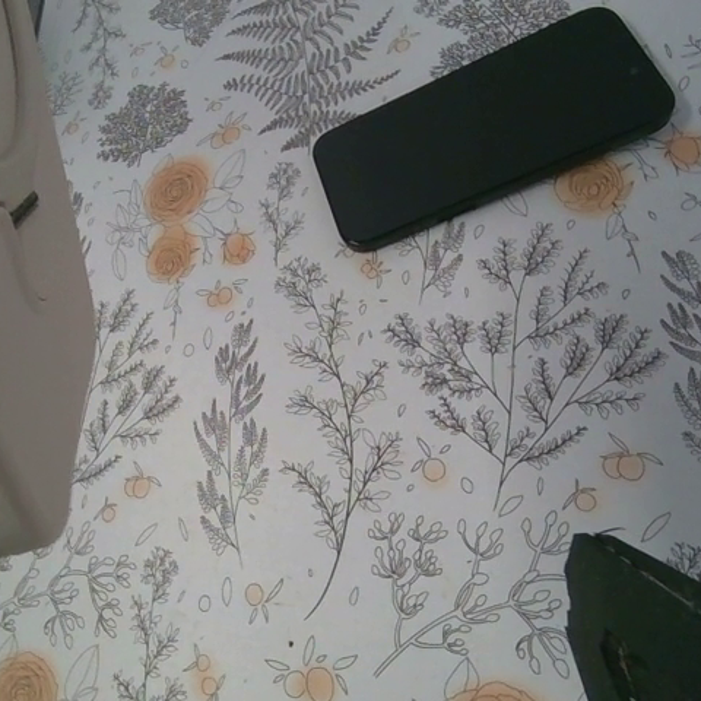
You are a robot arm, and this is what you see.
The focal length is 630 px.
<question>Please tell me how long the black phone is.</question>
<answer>approx. 14.8 centimetres</answer>
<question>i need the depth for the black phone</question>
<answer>approx. 27.2 centimetres</answer>
